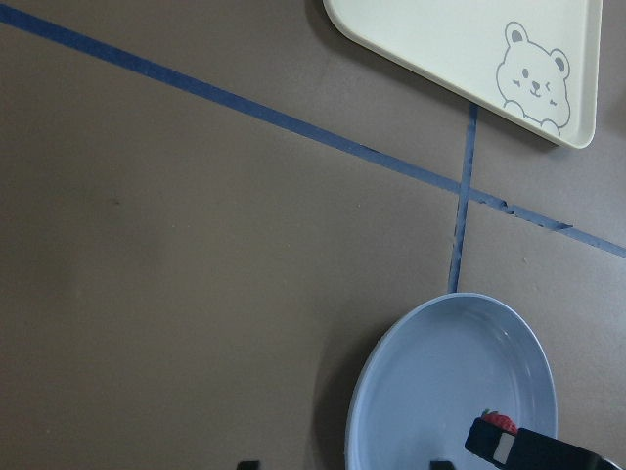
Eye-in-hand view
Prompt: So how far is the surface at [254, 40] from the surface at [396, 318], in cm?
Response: Best guess: 21.8 cm.

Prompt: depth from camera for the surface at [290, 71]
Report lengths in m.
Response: Approximately 0.312 m.

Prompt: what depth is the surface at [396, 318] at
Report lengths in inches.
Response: Looks like 13.2 in.

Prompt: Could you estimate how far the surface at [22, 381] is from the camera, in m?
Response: It's 0.229 m away.

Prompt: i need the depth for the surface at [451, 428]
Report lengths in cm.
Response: That's 34.6 cm.

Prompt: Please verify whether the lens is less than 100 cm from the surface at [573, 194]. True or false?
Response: True

